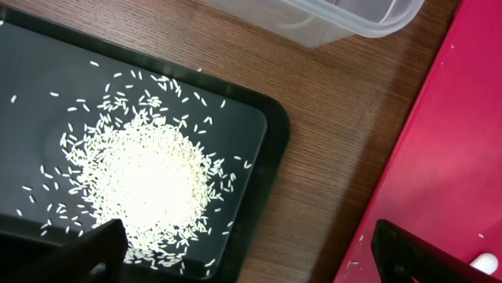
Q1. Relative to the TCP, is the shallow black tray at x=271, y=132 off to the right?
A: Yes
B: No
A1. A: Yes

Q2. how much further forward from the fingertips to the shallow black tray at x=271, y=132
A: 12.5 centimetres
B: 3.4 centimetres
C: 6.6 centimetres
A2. A: 12.5 centimetres

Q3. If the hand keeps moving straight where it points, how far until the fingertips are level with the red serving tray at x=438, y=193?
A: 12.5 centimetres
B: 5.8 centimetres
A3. A: 12.5 centimetres

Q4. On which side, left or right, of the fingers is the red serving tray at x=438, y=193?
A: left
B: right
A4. B: right

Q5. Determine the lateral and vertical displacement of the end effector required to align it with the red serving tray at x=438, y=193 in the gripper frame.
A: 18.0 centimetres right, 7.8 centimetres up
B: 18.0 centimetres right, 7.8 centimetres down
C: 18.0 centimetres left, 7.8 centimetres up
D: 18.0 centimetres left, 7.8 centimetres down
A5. B: 18.0 centimetres right, 7.8 centimetres down

